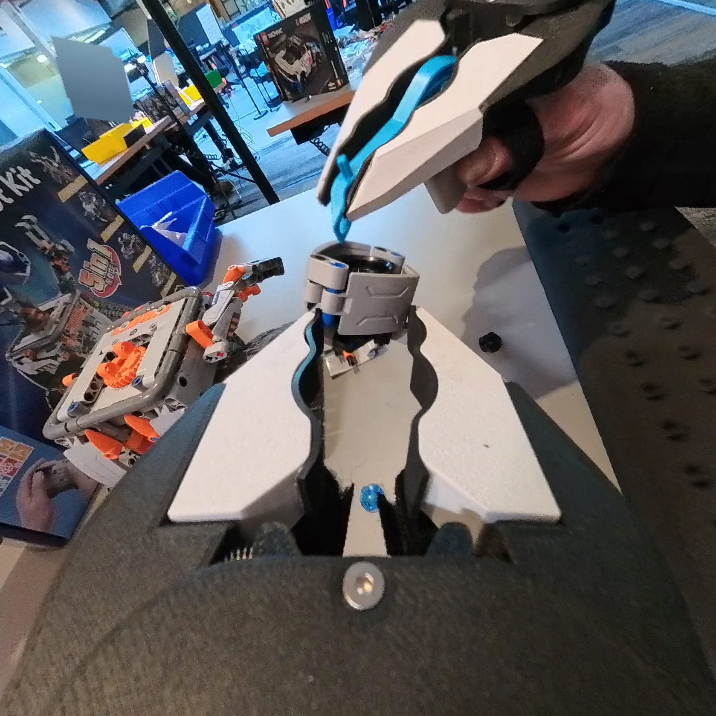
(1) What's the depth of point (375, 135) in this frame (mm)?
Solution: 145 millimetres.
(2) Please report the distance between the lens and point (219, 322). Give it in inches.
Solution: 8.5 inches.
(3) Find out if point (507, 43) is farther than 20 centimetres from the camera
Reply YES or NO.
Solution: NO.
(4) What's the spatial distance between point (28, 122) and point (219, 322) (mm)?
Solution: 7444 millimetres.
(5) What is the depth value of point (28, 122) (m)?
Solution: 4.953 metres.
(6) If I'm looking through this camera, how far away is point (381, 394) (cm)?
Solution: 26.7 centimetres.
